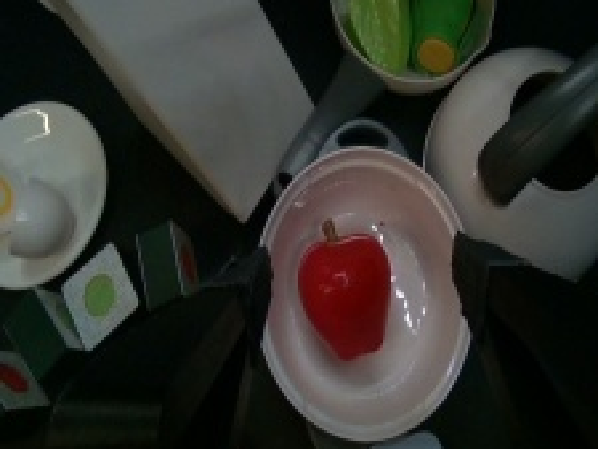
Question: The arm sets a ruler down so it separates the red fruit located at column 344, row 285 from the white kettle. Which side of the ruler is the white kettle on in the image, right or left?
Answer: right

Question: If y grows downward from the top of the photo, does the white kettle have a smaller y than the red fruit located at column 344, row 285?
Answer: yes

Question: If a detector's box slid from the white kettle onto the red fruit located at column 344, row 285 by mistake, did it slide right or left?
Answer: left

